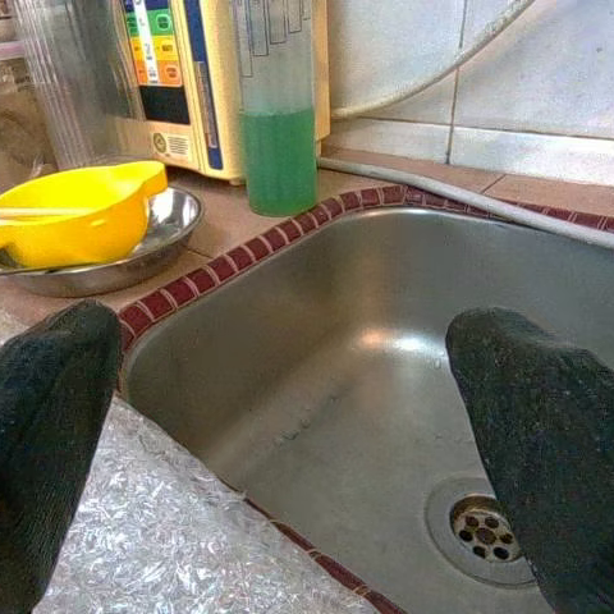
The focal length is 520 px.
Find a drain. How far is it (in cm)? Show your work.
Pixel: (470, 530)
Opposite edges: (446, 481), (498, 585)
Size in pixels = sqrt((498 - 446)**2 + (585 - 481)**2) = 116 px
Actual size ~ 7.5 cm
Distance from the camera = focal length * actual size / size in pixels = 520 * 7.5 / 116 = 33.6 cm
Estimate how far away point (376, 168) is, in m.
0.470
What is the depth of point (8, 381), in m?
0.068
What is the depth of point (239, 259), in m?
0.382
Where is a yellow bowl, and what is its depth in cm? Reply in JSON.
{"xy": [102, 236], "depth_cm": 33.0}
